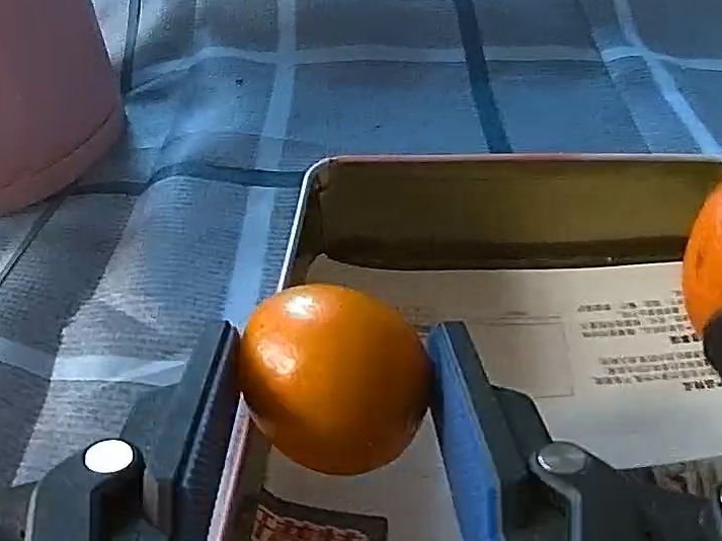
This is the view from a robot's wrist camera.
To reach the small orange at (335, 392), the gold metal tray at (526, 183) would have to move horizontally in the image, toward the left.
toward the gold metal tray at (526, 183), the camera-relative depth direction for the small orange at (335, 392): farther
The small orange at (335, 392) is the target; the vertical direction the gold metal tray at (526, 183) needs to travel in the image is down.
